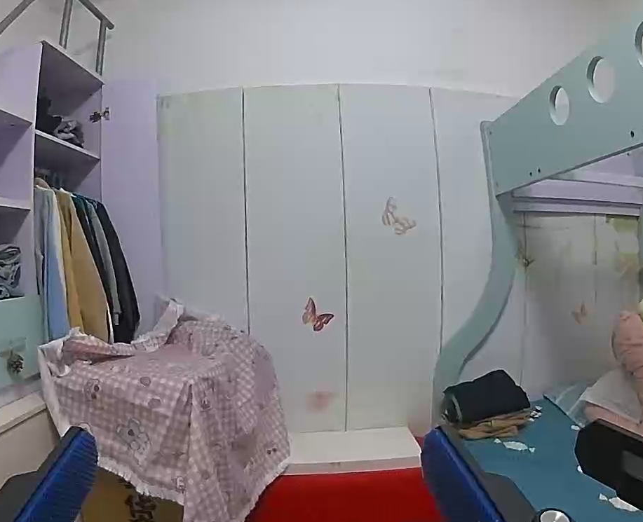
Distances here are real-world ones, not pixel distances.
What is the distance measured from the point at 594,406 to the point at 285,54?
1965 millimetres

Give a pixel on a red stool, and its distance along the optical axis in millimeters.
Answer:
[346, 502], 1402 millimeters

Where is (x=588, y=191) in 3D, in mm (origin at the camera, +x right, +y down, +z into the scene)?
(1264, -358, 1750)

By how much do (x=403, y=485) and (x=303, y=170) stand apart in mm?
1298

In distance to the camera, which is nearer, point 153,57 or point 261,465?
point 261,465

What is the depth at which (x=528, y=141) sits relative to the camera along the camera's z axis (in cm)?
138.3

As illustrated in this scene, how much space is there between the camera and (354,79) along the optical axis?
182.4 centimetres

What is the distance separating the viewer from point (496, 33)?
1.847 meters

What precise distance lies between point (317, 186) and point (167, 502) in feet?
4.302

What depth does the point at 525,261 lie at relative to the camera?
70.41 inches

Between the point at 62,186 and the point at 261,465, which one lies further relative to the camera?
the point at 62,186

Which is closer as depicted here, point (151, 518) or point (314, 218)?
point (151, 518)

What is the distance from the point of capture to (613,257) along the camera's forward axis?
5.869 feet

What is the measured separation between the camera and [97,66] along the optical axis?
1.662 meters

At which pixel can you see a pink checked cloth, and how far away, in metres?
(177, 403), 0.978 metres

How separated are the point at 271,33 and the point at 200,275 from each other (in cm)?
117.4

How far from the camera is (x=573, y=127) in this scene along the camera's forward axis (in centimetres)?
107.6

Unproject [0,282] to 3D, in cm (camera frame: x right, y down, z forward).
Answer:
(-94.1, 3.8, 102.7)

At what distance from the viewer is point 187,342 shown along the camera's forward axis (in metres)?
1.564
